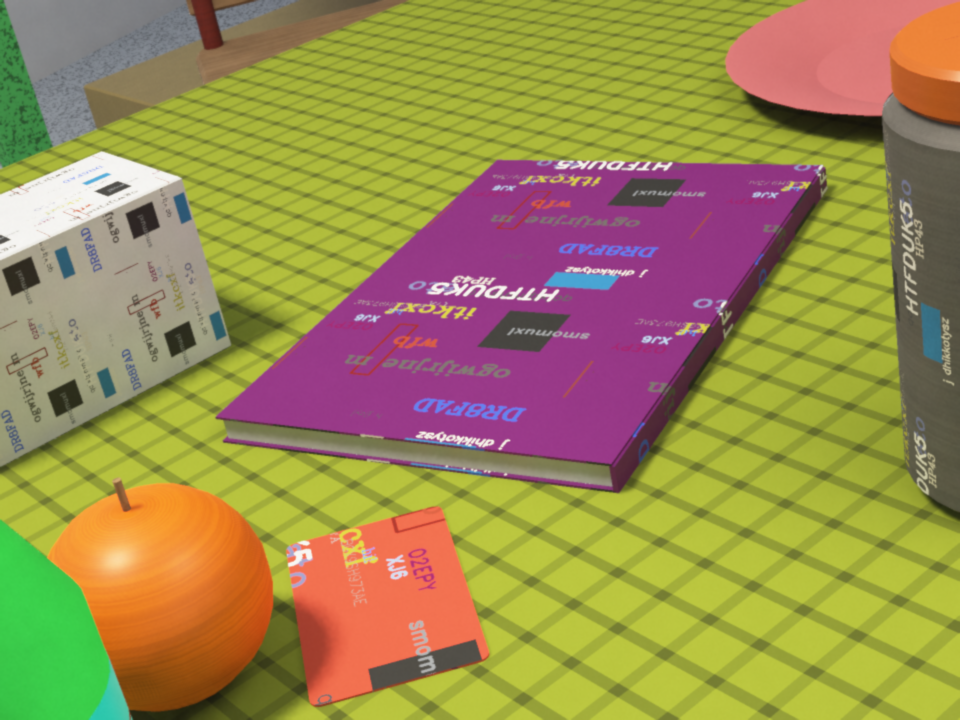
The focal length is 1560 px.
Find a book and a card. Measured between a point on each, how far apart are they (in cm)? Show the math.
Book: pixel (536, 322), depth ≈ 61.0 cm
Card: pixel (382, 606), depth ≈ 48.5 cm
Difference in the image plane ≈ 10.5 cm
Depth difference = 61.0 − 48.5 = 12.5 cm
Distance = √(difference in the image plane² + depth difference²) = √(10.5² + 12.5²) = 16.3 cm
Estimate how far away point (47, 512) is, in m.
0.575
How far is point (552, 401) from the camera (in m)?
0.554
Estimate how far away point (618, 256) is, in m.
0.648
